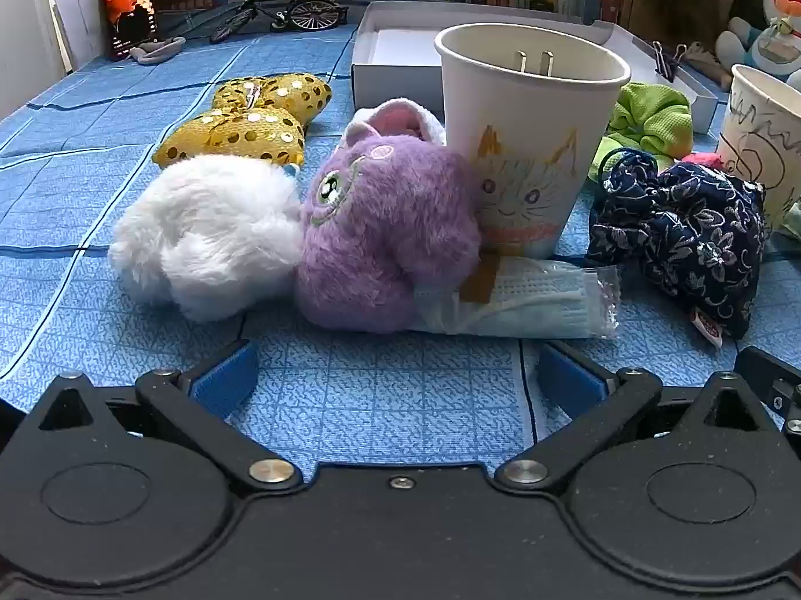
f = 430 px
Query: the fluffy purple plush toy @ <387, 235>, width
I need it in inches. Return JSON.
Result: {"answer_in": 2.6}
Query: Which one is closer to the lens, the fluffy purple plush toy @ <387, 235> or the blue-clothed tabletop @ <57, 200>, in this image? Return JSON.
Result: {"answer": "fluffy purple plush toy"}
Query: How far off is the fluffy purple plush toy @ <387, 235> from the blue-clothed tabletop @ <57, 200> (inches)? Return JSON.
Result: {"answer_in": 9.4}
